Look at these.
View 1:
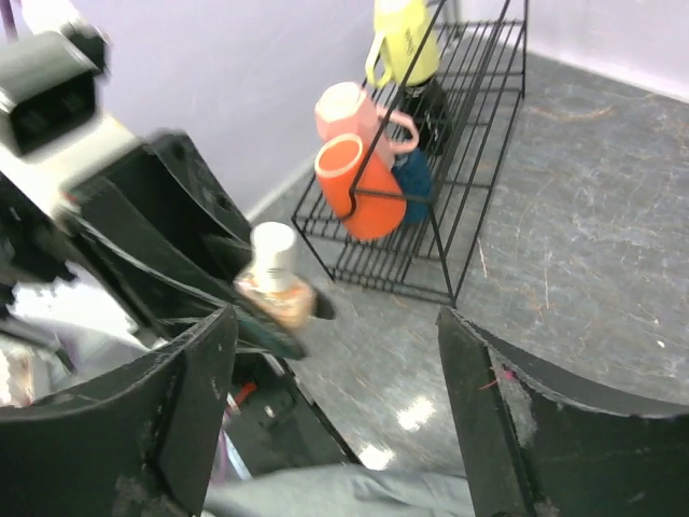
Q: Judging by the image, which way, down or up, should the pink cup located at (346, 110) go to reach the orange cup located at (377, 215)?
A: down
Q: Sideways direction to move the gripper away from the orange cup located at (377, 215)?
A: left
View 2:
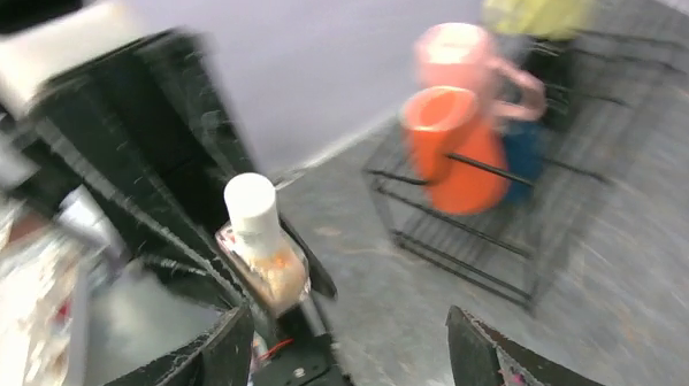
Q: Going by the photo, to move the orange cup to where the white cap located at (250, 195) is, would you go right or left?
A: left
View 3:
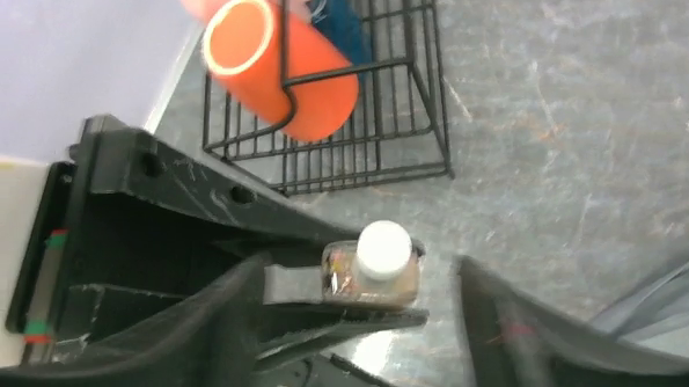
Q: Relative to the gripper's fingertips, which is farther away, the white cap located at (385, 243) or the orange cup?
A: orange cup
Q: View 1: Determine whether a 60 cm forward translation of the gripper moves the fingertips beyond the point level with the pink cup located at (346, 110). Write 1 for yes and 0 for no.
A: 1
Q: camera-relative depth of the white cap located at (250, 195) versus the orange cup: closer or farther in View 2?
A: closer
